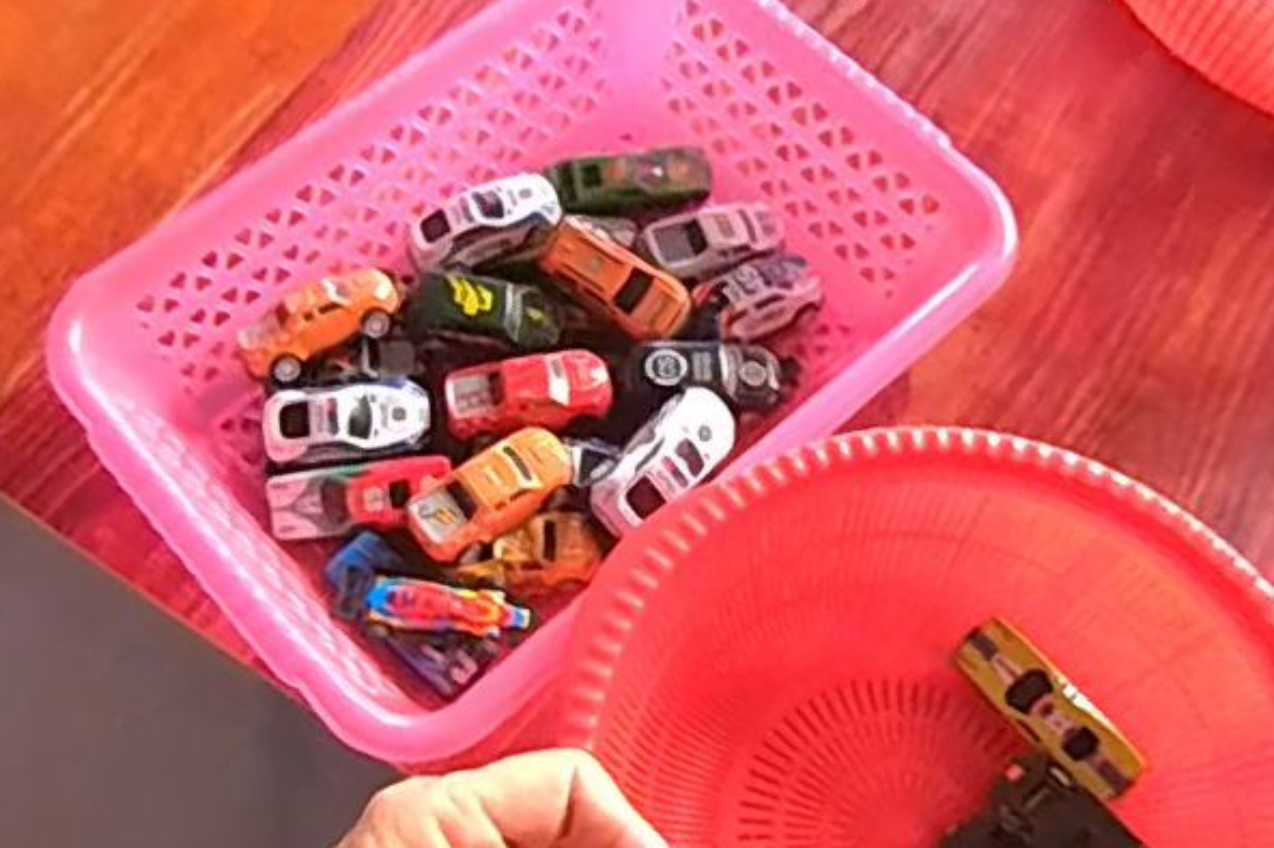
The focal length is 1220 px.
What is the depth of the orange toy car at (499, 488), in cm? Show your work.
Opposite edges: (414, 542), (563, 442)
Real span ≈ 6.6 cm
Span in pixels = √((563 − 414)² + (542 − 442)²) = 179 px
Distance from the camera = focal length × real span ÷ span in pixels = 1220 × 6.6 ÷ 179 = 45.0 cm
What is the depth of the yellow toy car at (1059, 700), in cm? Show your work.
Opposite edges: (968, 632), (1129, 788)
Real span ≈ 7.9 cm
Span in pixels = √((1129 − 968)² + (788 − 632)²) = 224 px
Distance from the camera = focal length × real span ÷ span in pixels = 1220 × 7.9 ÷ 224 = 43.0 cm
